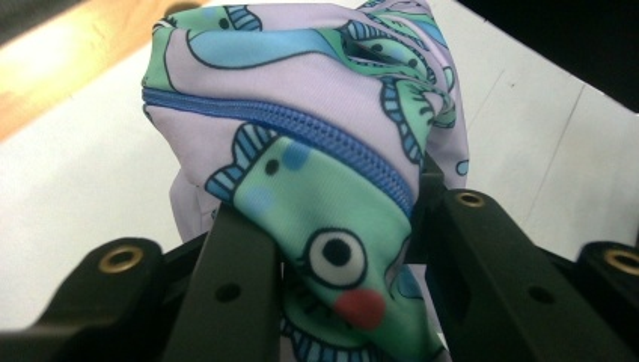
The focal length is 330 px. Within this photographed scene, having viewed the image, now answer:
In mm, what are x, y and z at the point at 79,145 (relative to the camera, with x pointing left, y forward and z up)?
(196, 264, 29)

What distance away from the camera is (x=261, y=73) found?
73 mm

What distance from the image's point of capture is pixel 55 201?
9.58 inches

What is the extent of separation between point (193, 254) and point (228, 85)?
40 mm

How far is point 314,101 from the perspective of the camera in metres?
0.071

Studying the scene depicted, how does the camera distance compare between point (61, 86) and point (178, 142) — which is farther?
point (61, 86)

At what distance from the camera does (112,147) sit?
269 millimetres

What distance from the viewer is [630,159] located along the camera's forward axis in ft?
1.203

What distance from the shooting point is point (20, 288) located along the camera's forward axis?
218mm

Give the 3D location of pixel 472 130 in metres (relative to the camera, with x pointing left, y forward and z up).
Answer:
(-0.161, 0.343, 0.053)

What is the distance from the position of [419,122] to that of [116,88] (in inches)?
12.04

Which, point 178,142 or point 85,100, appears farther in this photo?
point 85,100

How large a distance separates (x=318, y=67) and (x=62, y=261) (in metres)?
0.252

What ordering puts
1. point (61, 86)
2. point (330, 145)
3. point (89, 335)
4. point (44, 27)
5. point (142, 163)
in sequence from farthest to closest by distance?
1. point (44, 27)
2. point (61, 86)
3. point (142, 163)
4. point (330, 145)
5. point (89, 335)

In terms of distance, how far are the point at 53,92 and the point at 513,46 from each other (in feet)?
1.643

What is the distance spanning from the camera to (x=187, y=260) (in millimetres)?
74

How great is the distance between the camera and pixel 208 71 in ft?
0.248
